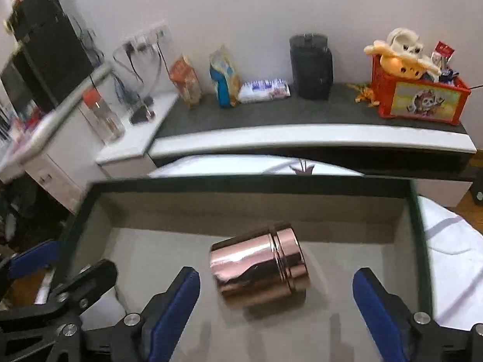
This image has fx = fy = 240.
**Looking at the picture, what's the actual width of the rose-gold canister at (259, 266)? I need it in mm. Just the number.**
51

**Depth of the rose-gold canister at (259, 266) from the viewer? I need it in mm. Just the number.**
129

